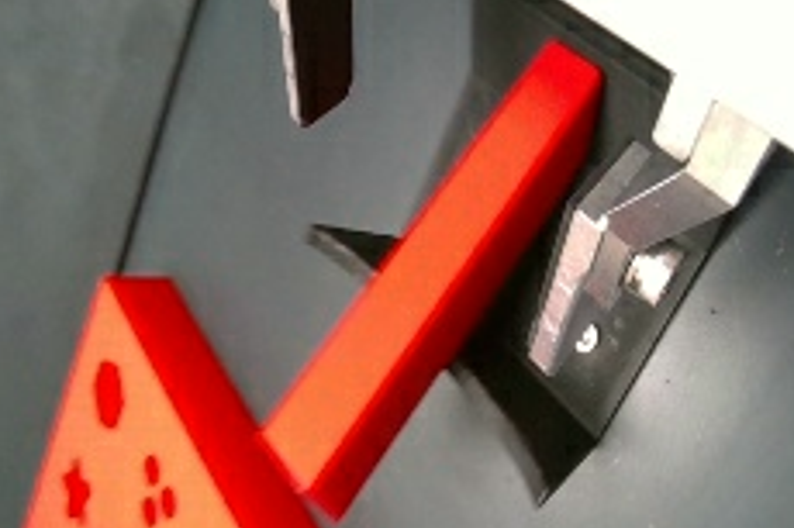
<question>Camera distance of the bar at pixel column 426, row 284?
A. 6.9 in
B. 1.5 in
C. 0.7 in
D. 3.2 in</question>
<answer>A.</answer>
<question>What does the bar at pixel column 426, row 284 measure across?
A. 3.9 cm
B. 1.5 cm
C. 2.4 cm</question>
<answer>A.</answer>
